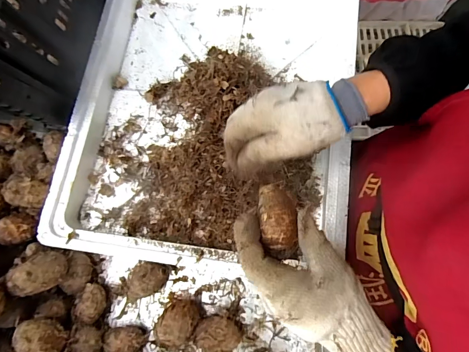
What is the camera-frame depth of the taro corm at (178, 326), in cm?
41.4
